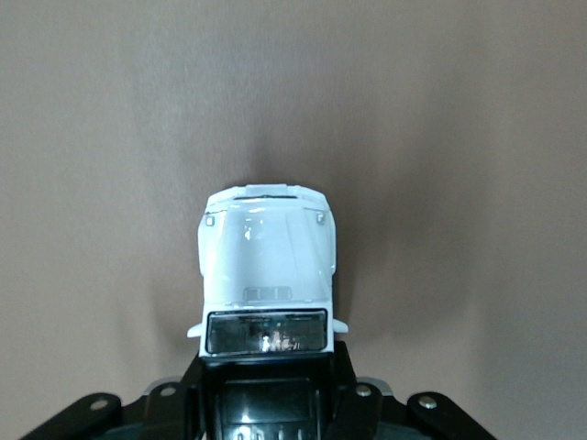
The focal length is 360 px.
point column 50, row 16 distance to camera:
14 cm
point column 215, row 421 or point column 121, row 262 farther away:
point column 121, row 262
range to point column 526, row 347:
18 cm
